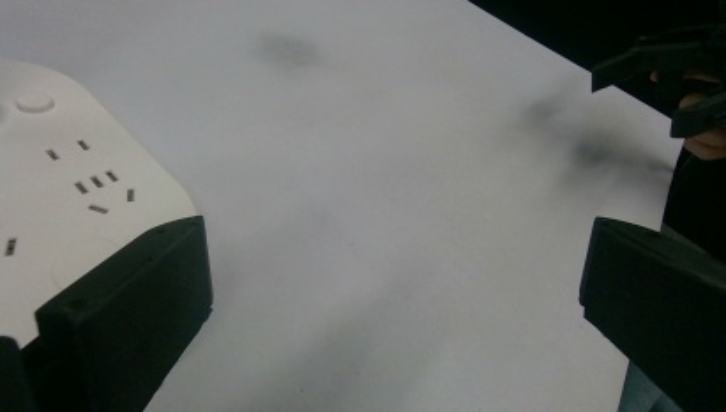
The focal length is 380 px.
<question>Need depth of the spot at (486, 29) from the camera.
A. 21.2in
B. 37.6in
C. 11.9in
D. 66.8in</question>
<answer>A.</answer>
<question>Which is farther away in this picture, the spot at (257, 174) or the spot at (53, 184)?
A. the spot at (257, 174)
B. the spot at (53, 184)</question>
<answer>A.</answer>
<question>Of the spot at (573, 9) and the spot at (499, 317), is the latter farther from the camera?
A. No
B. Yes</question>
<answer>A.</answer>
<question>Looking at this photo, what's the depth of the spot at (258, 350)?
A. 14.1in
B. 6.7in</question>
<answer>B.</answer>
<question>The spot at (53, 184) is how far from the spot at (258, 350)?
A. 16.3in
B. 8.5in
C. 4.4in
D. 31.2in</question>
<answer>C.</answer>
<question>Report the depth value at the spot at (350, 301).
A. 11.2in
B. 7.9in</question>
<answer>B.</answer>
<question>How much distance lies between the spot at (257, 174) and the spot at (350, 301), point to point?
A. 15.9in
B. 7.9in
C. 1.9in
D. 3.9in</question>
<answer>D.</answer>
